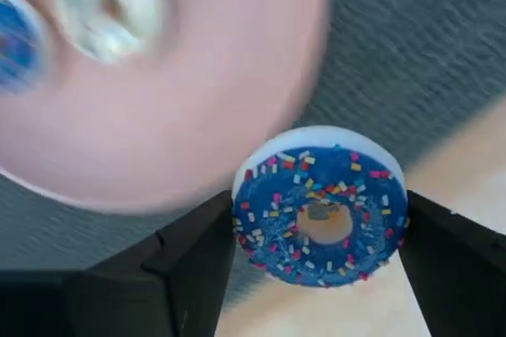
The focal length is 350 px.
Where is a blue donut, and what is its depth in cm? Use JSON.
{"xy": [313, 180], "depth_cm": 8.8}
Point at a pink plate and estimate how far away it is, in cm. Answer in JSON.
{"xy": [130, 136], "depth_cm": 18.0}
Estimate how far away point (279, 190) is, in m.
0.090
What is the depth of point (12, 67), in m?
0.161
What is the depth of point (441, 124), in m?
0.177
